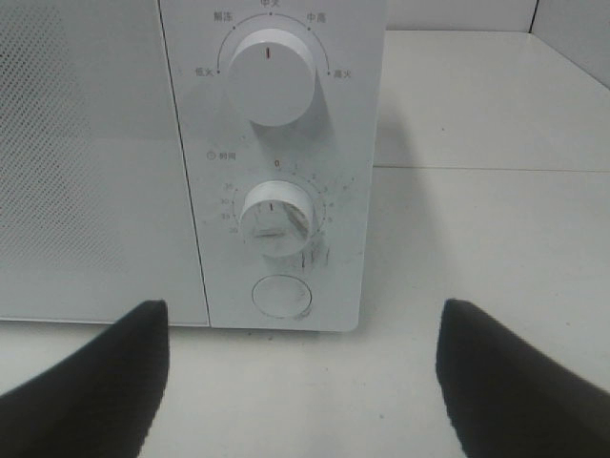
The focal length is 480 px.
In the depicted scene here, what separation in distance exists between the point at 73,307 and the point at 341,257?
17.2cm

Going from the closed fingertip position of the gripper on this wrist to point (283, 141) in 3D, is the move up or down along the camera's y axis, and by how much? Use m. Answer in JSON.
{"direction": "up", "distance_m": 0.064}

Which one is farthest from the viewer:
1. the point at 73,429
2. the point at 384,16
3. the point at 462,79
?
the point at 462,79

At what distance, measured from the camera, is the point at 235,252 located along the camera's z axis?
0.878 ft

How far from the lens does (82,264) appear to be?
0.281 m

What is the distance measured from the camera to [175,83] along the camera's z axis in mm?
215

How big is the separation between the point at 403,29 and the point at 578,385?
1032 mm

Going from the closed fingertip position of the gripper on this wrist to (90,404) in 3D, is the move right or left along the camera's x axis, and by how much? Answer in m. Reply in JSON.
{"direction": "left", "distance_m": 0.035}

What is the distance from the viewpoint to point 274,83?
0.640ft

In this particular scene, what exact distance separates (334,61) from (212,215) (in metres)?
0.103

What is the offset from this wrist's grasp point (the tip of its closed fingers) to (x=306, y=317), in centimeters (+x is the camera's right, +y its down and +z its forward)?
(0.1, 3.4, 17.4)

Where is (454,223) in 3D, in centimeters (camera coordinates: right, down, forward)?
(13.6, 1.2, 43.2)

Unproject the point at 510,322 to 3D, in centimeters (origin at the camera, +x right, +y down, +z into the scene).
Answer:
(14.3, 7.7, 33.4)

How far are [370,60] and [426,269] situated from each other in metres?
0.218

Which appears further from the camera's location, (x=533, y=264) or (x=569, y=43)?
(x=569, y=43)

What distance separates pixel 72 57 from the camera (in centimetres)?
21.2

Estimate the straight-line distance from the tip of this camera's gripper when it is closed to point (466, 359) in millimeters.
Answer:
39

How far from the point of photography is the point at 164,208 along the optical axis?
0.834 ft

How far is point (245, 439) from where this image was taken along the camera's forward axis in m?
0.260

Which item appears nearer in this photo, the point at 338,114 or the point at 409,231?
the point at 338,114

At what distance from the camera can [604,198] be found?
47.2 centimetres

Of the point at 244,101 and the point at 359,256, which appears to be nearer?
the point at 244,101

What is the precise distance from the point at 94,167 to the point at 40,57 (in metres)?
0.056

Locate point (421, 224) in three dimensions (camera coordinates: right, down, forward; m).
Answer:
(0.106, 0.013, 0.432)

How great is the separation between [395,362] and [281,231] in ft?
0.420

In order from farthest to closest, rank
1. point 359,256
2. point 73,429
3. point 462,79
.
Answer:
1. point 462,79
2. point 359,256
3. point 73,429

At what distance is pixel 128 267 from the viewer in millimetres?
280
